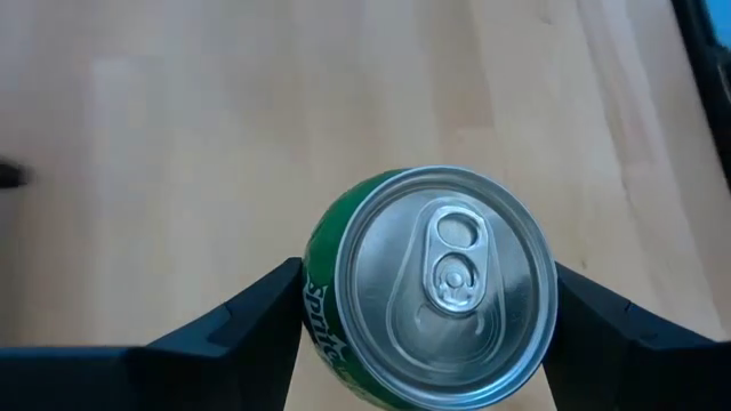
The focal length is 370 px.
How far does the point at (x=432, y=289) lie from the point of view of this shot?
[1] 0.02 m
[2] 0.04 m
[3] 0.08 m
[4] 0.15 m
[3]
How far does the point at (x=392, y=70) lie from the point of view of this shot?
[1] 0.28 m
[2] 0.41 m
[1]
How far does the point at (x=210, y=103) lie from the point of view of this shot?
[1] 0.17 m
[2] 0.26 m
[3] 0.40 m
[2]
